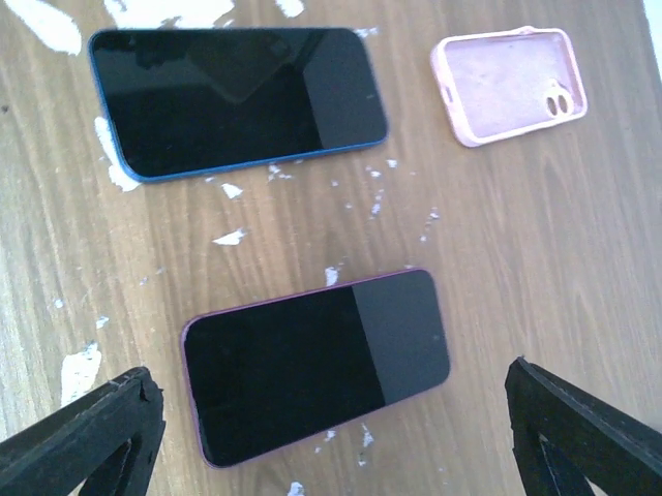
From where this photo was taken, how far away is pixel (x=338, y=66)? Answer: approx. 23.0 centimetres
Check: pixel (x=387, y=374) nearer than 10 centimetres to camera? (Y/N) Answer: N
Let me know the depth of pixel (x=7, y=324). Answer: approx. 15.7 centimetres
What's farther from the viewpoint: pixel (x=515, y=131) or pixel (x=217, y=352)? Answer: pixel (x=515, y=131)
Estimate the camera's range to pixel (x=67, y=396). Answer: approx. 16.3 centimetres
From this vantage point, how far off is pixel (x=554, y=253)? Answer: approx. 31.6 centimetres
